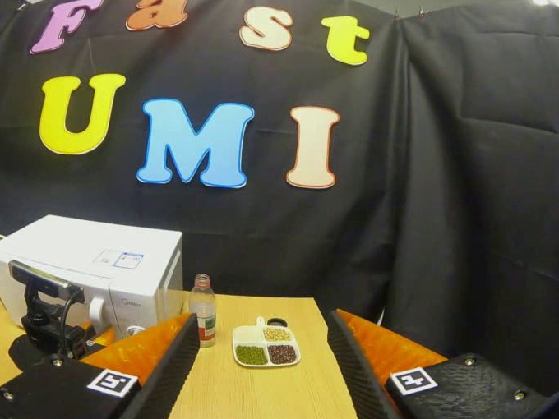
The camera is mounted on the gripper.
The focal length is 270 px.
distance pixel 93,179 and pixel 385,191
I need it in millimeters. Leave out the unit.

989

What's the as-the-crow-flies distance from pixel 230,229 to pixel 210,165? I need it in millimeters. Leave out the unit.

238

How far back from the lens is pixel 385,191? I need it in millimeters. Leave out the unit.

873

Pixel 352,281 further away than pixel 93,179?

yep

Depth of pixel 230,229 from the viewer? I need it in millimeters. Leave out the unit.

823

